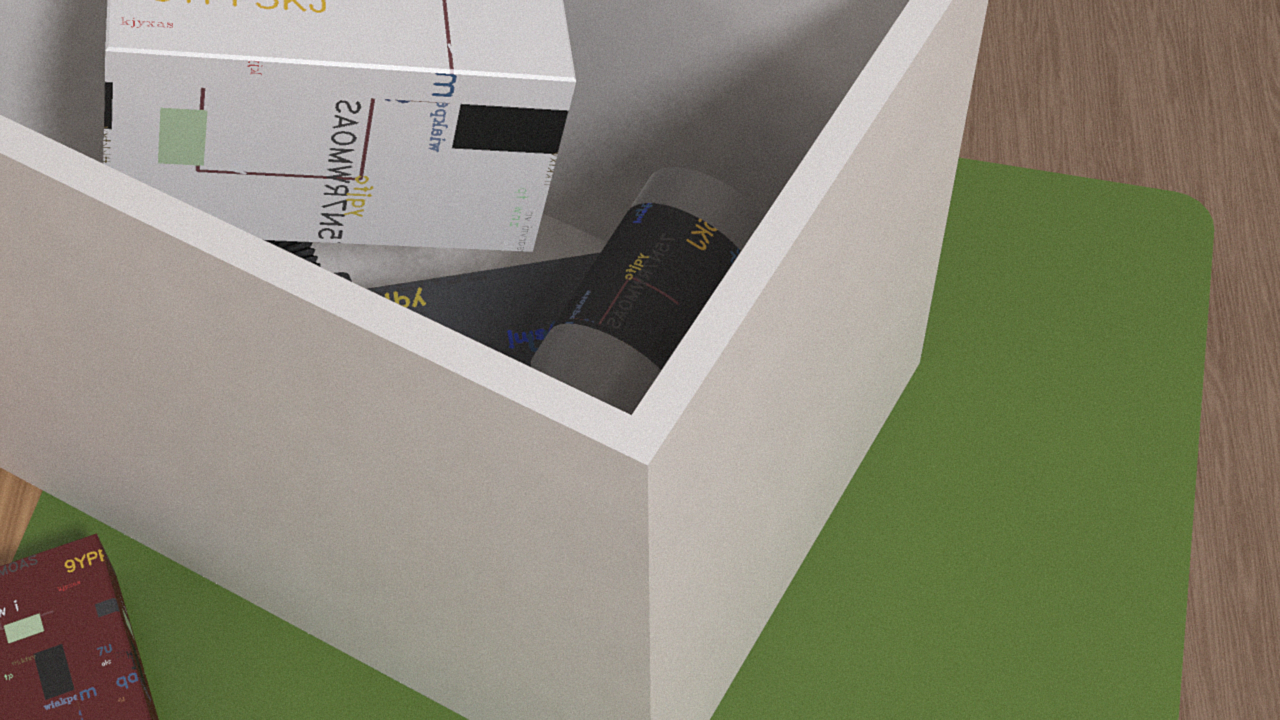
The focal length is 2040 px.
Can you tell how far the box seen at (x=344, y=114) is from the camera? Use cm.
58.2 centimetres
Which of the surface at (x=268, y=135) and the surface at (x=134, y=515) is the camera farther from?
the surface at (x=134, y=515)
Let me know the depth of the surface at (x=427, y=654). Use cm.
64.4 centimetres
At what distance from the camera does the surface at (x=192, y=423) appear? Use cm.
59.7 centimetres
